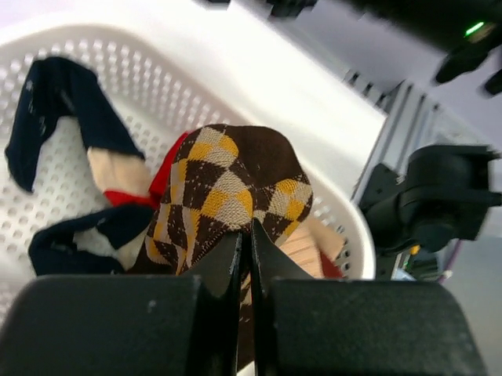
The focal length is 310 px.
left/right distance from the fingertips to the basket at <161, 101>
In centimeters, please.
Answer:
left 8.7cm
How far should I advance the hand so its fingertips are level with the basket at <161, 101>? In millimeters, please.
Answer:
189mm
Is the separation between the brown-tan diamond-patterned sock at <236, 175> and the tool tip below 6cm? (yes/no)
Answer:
yes
